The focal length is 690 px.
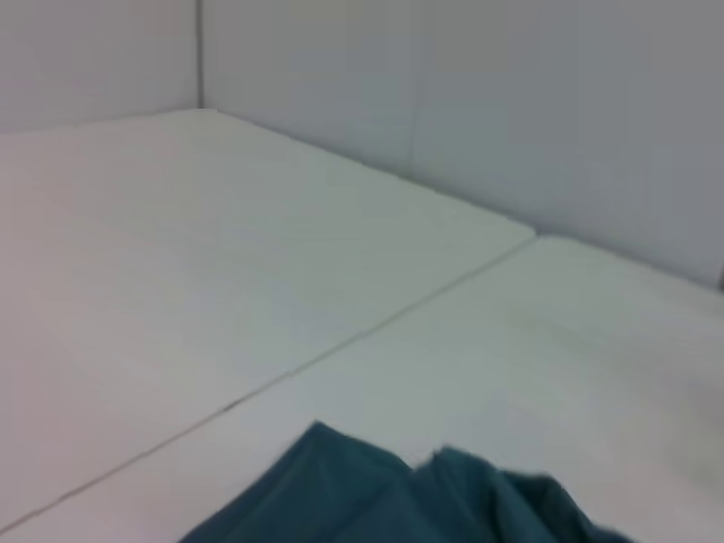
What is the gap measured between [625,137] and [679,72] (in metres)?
0.077

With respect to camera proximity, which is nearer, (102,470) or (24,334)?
(102,470)

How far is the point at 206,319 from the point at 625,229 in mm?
453

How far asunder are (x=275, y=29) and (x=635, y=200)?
0.508 m

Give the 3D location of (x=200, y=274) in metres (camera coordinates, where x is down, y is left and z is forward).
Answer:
(-0.002, 0.131, 0.589)

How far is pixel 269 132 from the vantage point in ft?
3.196

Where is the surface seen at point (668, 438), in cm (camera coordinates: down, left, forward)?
(10.7, -20.7, 46.0)

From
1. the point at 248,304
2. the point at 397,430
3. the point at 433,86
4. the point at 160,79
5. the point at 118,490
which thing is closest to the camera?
the point at 118,490

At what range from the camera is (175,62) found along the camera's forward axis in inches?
38.73

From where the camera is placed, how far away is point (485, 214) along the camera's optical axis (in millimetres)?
796

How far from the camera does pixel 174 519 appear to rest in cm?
35.4

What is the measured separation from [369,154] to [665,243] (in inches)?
14.73

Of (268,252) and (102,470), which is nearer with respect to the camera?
(102,470)

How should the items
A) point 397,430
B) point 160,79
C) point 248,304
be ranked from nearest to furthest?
point 397,430
point 248,304
point 160,79

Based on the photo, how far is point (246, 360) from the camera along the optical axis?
1.590 feet

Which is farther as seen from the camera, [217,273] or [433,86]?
[433,86]

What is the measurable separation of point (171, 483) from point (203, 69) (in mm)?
779

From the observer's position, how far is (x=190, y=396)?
0.442 meters

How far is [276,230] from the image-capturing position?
2.260 feet

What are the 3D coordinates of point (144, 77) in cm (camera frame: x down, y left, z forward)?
(-27.3, 28.8, 95.3)

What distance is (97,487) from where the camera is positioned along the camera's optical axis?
0.368 metres

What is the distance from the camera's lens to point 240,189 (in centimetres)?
77.5

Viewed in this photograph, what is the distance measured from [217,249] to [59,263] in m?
0.133
